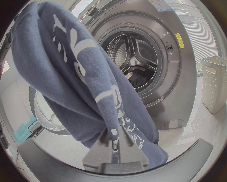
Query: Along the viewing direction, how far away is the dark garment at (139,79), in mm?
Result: 353 mm
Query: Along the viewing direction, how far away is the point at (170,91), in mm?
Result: 194 mm
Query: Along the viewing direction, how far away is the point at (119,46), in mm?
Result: 476 mm
